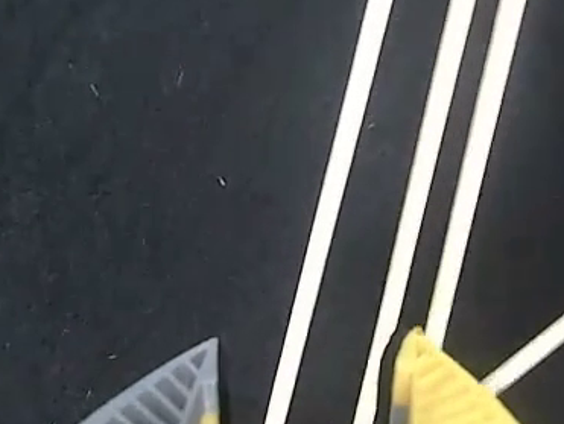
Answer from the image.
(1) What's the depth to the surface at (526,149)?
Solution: 20.0 centimeters
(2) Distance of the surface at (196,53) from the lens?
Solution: 18.1 centimeters
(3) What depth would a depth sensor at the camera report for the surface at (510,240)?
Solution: 20.4 centimeters
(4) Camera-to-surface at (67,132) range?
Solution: 17.8 centimeters
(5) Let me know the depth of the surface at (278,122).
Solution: 18.7 centimeters
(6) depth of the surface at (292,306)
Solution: 19.6 centimeters
